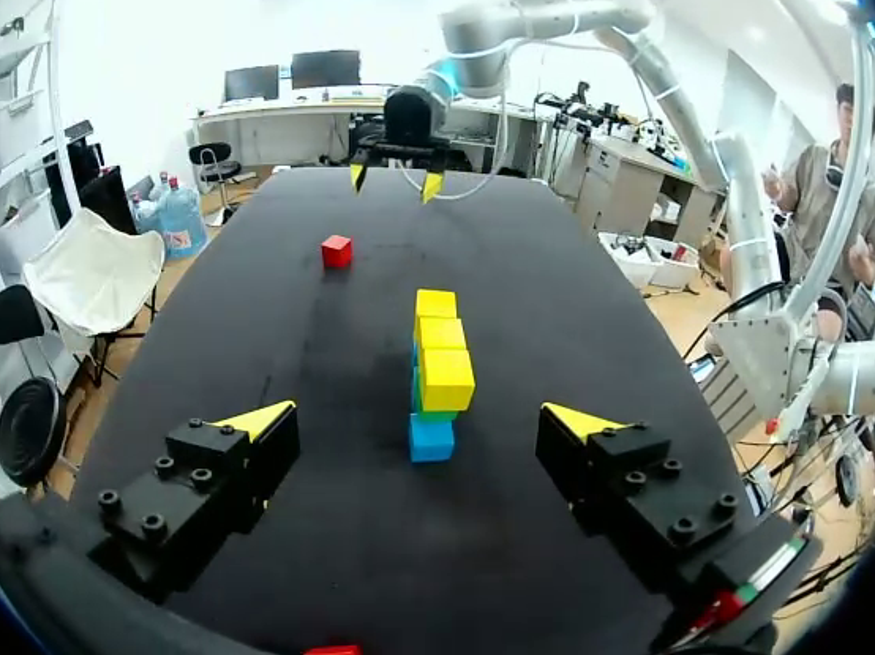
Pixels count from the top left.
Tell me how wide the yellow cube near x=444, y=370 is. Report lengths in mm. Digits only.
33
Is the red cube near x=335, y=248 nearer to the camera than the yellow cube near x=444, y=370, or the other way round?
yellow cube
Looking at this photo, what's the depth of the blue cube near x=430, y=437? Report lengths in mm. Digits only.
226
